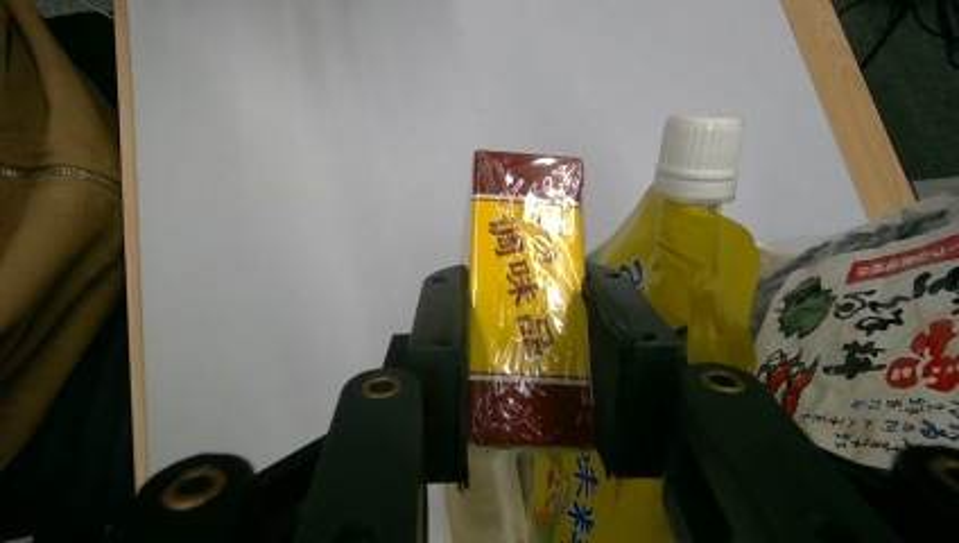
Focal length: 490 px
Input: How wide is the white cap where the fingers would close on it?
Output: 0.019 metres
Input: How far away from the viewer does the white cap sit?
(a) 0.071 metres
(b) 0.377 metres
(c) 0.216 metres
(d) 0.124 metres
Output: d
